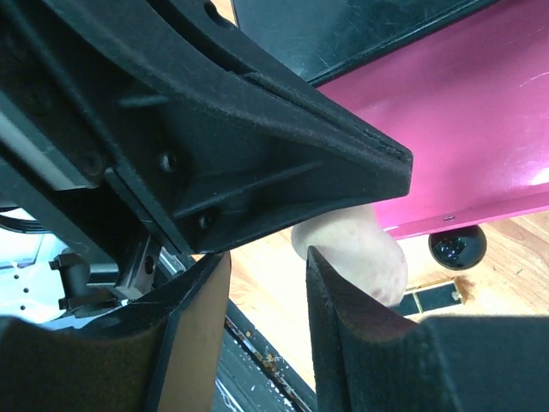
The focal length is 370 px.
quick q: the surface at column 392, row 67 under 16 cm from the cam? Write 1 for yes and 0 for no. 0
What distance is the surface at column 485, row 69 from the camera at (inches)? 8.1 in
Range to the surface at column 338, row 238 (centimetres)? 14.1 cm
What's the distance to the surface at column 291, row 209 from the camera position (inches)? 5.2 in
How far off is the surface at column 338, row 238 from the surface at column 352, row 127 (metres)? 0.045 m
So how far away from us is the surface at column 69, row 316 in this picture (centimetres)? 42.6 cm
